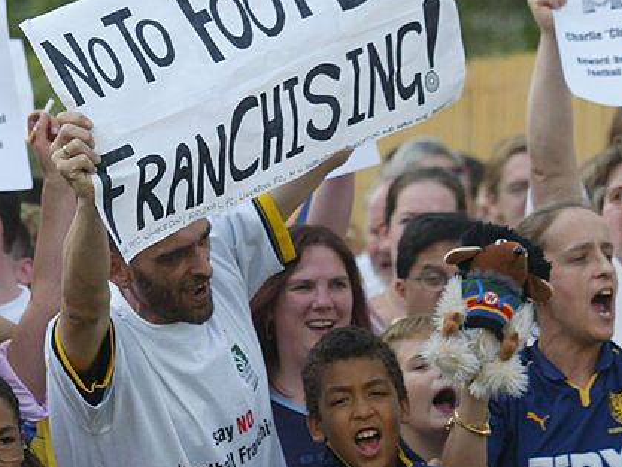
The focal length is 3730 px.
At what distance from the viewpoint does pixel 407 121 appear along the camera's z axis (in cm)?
1040

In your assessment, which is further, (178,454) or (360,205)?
(360,205)

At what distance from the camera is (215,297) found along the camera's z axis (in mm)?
10172

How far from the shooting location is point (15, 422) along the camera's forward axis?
381 inches

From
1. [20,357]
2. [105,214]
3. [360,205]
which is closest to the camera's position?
[105,214]

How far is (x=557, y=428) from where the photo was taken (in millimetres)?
9773

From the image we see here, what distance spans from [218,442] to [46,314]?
1545mm

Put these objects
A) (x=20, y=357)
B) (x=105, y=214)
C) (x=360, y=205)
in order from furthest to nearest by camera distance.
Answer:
1. (x=360, y=205)
2. (x=20, y=357)
3. (x=105, y=214)

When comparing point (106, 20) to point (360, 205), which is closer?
point (106, 20)

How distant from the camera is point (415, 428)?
1166 centimetres

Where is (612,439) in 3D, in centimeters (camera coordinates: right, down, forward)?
(78, 54, 975)

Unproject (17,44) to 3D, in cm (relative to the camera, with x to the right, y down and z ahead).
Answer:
(-113, -73, 1436)

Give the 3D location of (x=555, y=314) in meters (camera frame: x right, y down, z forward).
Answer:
(0.66, 0.22, 10.17)

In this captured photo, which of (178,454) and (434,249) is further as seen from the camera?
(434,249)

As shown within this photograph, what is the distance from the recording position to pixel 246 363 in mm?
9935

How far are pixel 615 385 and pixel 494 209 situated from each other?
18.3 feet

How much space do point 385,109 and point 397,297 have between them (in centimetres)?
281

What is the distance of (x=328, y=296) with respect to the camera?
444 inches

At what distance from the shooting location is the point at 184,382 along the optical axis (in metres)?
9.59

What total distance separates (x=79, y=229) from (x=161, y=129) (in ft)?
1.97

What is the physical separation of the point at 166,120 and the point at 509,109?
19.4 meters

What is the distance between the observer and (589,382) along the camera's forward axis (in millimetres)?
9994

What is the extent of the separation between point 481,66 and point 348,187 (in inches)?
658
